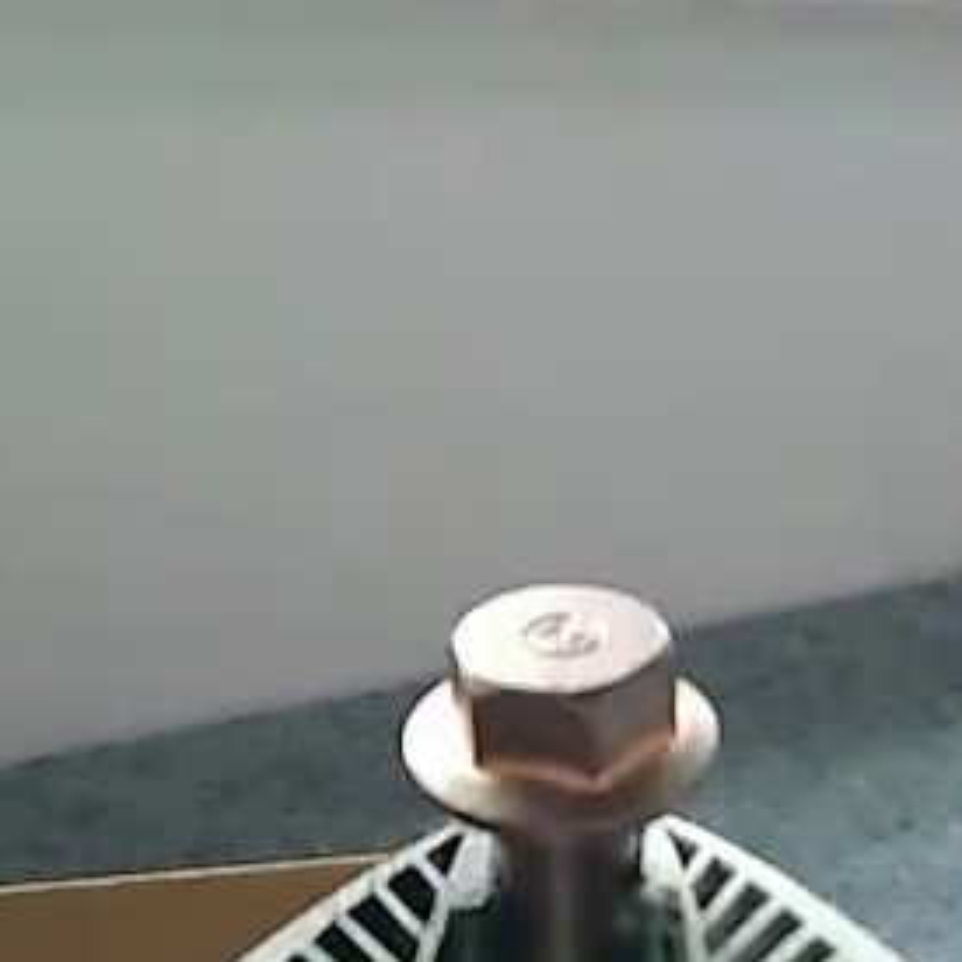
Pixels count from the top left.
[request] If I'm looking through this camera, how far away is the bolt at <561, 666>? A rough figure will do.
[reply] That's 11 centimetres.
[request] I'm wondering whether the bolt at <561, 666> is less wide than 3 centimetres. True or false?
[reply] true
